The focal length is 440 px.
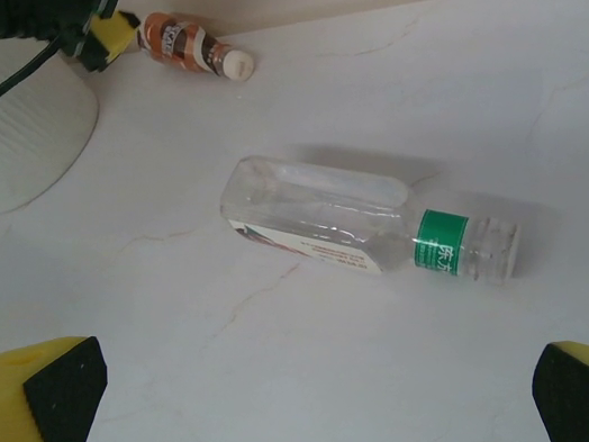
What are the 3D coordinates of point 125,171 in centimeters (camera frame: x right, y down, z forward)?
(-19.5, -5.8, 51.5)

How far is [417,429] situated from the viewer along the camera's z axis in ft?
0.875

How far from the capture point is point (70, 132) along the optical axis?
1.823 ft

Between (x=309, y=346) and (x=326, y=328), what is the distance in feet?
0.057

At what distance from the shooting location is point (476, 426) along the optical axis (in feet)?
0.834

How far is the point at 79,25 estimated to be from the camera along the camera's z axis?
0.331 meters

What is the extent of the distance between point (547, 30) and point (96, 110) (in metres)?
0.543

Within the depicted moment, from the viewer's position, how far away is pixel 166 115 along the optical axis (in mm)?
535

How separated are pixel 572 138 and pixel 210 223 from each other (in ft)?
1.010

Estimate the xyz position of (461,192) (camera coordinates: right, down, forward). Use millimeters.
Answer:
(125, -21, 326)

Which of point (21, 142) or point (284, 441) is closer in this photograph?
point (284, 441)

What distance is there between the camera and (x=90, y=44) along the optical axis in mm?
371

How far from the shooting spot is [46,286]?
1.562ft

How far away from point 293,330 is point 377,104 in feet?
0.709

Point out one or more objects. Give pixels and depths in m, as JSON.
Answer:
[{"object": "green-banded bottle", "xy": [372, 229], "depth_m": 0.285}]

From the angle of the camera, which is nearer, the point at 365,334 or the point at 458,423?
the point at 458,423

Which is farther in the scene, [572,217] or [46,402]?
[572,217]

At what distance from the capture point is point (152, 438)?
0.339 m
